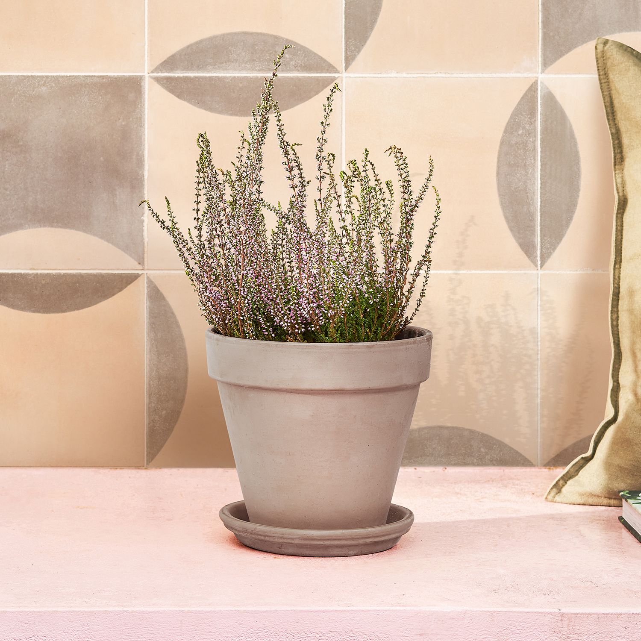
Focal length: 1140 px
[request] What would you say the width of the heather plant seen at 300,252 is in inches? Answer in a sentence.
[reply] The breadth of the heather plant seen at 300,252 is about 10.6 inches.
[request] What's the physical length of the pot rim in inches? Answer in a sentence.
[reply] The maximum extent of the pot rim is roughly 7.8 inches.
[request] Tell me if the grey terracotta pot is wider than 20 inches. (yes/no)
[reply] no
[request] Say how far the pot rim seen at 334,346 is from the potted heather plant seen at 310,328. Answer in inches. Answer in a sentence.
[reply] Between the pot rim seen at 334,346 and the potted heather plant seen at 310,328, the distance is 2.3 inches.
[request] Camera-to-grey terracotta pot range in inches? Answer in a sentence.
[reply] The distance between the lens and the grey terracotta pot is 39.0 inches.
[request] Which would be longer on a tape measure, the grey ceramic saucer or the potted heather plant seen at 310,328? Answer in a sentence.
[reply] Measured along its longest side, the larger of the grey ceramic saucer and the potted heather plant seen at 310,328 is the potted heather plant.
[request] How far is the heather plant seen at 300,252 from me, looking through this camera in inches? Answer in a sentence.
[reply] Along the camera's viewing axis, the heather plant seen at 300,252 is 40.0 inches out.
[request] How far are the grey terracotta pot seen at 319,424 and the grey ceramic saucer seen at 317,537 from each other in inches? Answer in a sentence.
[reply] A string stretched from the grey terracotta pot seen at 319,424 to the grey ceramic saucer seen at 317,537 would measure 4.0 inches.
